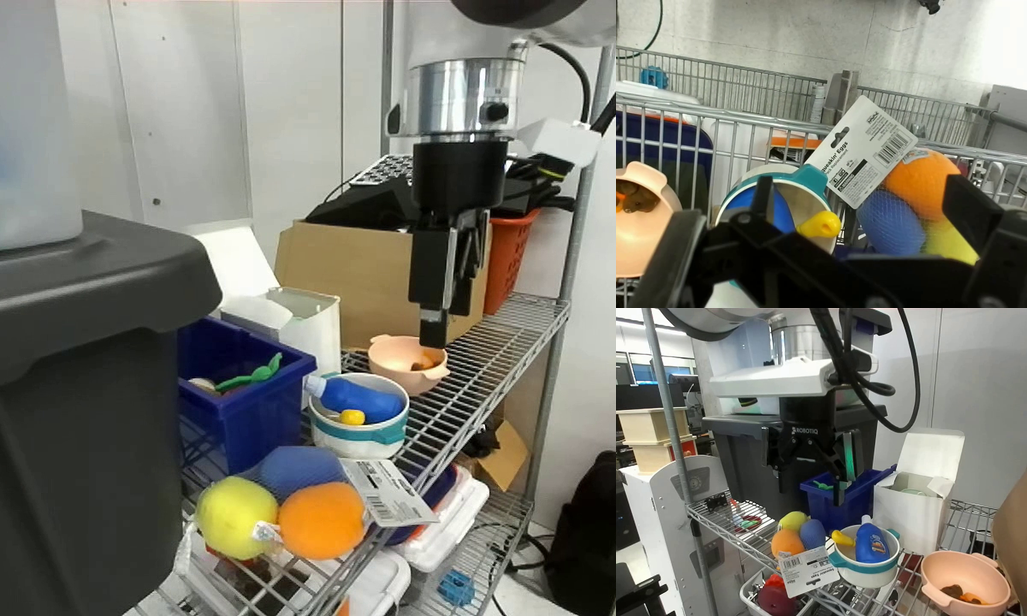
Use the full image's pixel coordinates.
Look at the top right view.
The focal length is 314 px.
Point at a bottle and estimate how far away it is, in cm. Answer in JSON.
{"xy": [784, 210], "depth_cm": 32.2}
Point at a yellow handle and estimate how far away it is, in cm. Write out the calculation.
Location: (822, 224)
Opposite edges: (818, 212), (819, 237)
Span in pixels = sqrt((819 - 818)^2 + (237 - 212)^2) = 25 px
True span: about 2.6 cm
Depth = focal length * true span / span in pixels = 314 * 2.6 / 25 = 32.7 cm
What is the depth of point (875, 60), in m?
1.02
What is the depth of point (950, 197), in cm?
15.4
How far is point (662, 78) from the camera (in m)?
0.98
